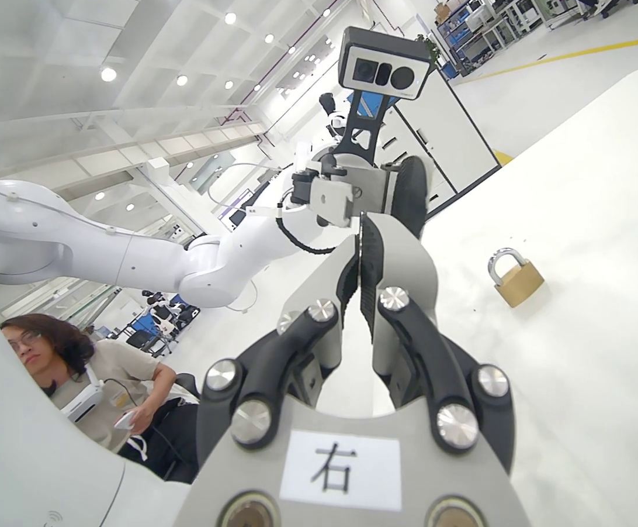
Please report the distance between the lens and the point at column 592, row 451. 16.2 cm.
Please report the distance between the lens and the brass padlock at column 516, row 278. 26.8 cm.
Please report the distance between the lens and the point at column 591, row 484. 15.3 cm.
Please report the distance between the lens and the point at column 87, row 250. 43.9 cm.
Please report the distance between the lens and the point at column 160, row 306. 526.0 cm.
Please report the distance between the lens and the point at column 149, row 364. 127.0 cm.
